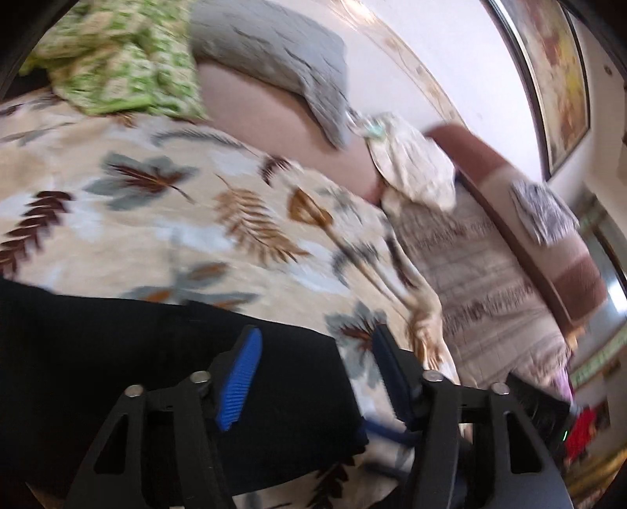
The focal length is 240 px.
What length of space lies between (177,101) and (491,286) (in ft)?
2.729

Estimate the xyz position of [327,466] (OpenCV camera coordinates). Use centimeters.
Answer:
(1.0, 18.7, 17.1)

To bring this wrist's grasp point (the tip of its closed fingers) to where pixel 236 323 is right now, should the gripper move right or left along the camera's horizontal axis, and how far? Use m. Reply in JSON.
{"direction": "left", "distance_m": 0.072}

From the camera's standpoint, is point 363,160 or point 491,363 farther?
point 363,160

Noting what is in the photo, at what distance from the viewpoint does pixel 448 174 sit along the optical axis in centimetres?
67.0

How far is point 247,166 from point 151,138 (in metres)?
0.195

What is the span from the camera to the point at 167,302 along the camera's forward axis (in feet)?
0.597

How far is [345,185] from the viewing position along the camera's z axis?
705 mm

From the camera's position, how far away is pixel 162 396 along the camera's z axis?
0.064 m

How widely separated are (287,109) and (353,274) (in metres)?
0.428

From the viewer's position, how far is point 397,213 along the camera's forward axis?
76.4 cm

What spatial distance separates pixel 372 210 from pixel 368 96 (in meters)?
0.469

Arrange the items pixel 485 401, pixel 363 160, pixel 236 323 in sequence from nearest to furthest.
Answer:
pixel 485 401 < pixel 236 323 < pixel 363 160

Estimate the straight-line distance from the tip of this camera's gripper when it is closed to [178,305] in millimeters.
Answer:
125

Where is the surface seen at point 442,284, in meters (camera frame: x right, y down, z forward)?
(0.349, 0.045, 0.606)

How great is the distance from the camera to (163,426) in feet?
0.192

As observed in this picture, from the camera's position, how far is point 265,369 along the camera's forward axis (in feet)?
0.677

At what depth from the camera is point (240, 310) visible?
235 millimetres

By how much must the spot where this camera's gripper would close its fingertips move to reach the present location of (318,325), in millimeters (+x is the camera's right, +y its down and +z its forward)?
(3, 36, 163)

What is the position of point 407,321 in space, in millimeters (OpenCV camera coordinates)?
(167, 98, 415)

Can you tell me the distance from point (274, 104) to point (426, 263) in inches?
23.30

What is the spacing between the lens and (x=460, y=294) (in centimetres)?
56.0

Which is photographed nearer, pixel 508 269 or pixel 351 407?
pixel 351 407

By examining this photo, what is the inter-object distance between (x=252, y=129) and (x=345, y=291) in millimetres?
421

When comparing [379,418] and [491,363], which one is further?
[491,363]

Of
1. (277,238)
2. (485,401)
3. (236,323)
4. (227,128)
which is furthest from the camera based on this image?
(227,128)

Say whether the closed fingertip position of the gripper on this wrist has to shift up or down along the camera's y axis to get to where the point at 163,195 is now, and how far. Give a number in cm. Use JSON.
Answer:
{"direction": "up", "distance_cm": 12.4}
